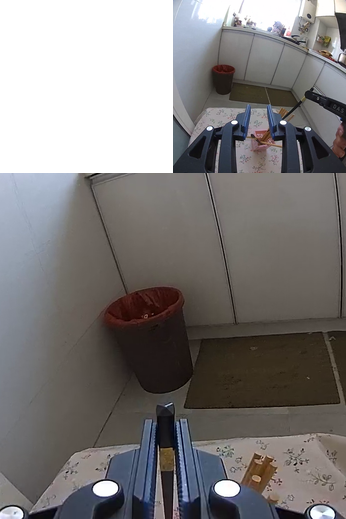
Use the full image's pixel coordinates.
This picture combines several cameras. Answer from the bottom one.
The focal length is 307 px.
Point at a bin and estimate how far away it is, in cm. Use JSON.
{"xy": [155, 345], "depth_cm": 94.1}
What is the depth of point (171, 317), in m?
0.91
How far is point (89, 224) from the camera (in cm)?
94.4
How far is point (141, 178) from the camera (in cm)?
88.2
